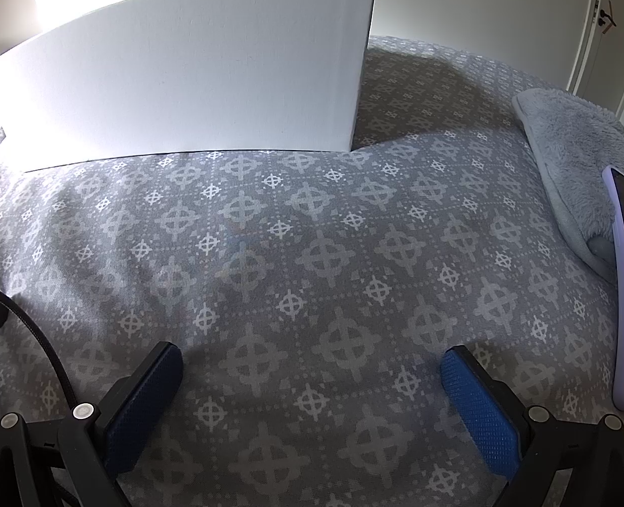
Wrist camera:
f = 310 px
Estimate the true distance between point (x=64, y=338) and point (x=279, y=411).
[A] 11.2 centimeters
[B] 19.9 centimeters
A
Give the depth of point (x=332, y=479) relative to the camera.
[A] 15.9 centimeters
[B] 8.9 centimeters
B
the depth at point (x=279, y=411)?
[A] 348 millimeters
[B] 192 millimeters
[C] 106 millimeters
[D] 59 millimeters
C
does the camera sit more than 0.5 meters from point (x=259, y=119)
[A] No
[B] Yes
A
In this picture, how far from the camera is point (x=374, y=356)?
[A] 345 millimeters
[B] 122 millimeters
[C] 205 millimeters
B
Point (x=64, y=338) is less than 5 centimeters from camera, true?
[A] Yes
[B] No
B
